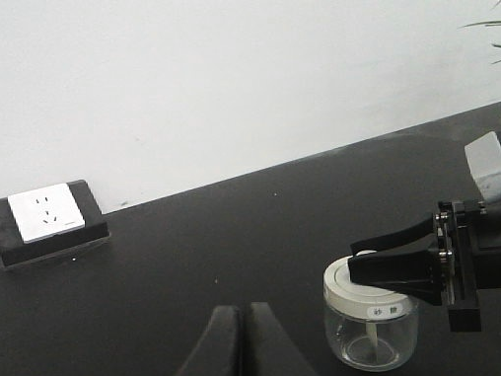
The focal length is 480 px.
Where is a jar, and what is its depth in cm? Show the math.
Pixel: (371, 323)
Edge pixels: (324, 296), (412, 351)
Size in the image = sqrt((412 - 324)^2 + (351 - 296)^2) = 104 px
Real size ≈ 8.9 cm
Depth = focal length * real size / size in the image = 480 * 8.9 / 104 = 41.1 cm
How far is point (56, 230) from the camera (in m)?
0.688
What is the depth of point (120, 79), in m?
0.753
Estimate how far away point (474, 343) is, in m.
0.452
